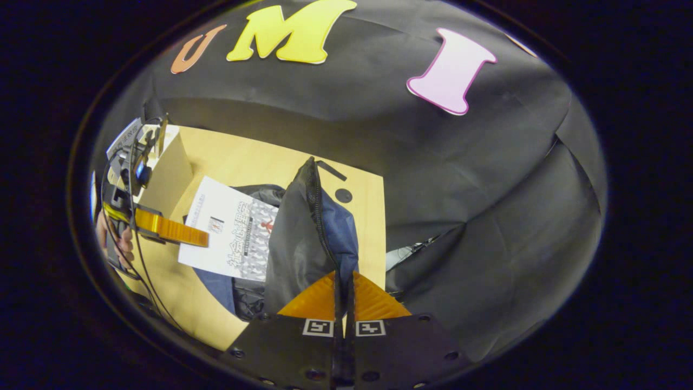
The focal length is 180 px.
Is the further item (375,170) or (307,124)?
(375,170)

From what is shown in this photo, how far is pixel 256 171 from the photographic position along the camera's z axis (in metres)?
0.493

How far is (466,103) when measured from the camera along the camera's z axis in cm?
27.8

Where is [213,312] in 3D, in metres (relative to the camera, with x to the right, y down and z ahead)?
(-0.279, 0.249, 0.248)

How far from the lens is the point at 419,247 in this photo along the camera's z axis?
993mm

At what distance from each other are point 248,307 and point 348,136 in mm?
561

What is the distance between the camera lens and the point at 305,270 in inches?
6.25

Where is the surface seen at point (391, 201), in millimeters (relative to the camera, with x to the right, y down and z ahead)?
(209, -51, 709)

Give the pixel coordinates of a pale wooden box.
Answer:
(168, 173)

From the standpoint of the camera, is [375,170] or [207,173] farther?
[375,170]

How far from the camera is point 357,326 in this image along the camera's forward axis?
6.8 centimetres

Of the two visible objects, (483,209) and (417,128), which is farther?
(483,209)

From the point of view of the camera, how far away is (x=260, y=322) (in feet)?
0.218

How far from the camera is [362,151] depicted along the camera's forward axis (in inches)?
21.24

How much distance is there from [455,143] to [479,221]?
0.392 m

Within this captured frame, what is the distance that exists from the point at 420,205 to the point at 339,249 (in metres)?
0.622

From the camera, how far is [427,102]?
32.3cm

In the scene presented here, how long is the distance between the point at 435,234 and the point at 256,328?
2.912 feet
